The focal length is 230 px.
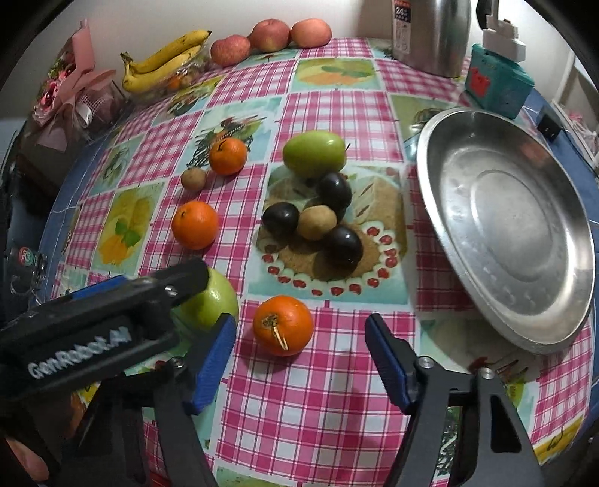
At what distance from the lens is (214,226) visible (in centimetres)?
17.0

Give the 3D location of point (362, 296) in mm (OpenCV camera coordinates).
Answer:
(43, 26, 148)

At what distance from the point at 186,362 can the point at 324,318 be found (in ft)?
0.314

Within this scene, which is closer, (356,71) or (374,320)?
(374,320)

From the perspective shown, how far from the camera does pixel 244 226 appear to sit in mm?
183

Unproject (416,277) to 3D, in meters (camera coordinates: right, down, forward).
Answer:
(0.082, 0.013, 0.145)

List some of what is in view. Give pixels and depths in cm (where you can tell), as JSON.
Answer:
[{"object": "wide steel plate", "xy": [505, 224]}, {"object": "teal box", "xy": [498, 87]}, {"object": "pink bouquet", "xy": [69, 97]}, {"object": "orange", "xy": [283, 324], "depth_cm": 12.1}, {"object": "green fruit", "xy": [211, 299], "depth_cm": 13.2}]

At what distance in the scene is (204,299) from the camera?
131 mm

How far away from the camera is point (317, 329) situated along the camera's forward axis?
14.6 centimetres

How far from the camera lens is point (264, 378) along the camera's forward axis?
0.137 meters

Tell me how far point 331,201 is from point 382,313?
3.30 inches

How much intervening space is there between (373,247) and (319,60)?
0.315 meters

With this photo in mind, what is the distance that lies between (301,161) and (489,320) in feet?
0.547

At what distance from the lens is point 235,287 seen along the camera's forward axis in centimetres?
16.7

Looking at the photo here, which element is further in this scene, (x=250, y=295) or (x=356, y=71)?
(x=356, y=71)

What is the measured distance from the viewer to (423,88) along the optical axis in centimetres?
20.5

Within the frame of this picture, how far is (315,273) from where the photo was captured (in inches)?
6.26
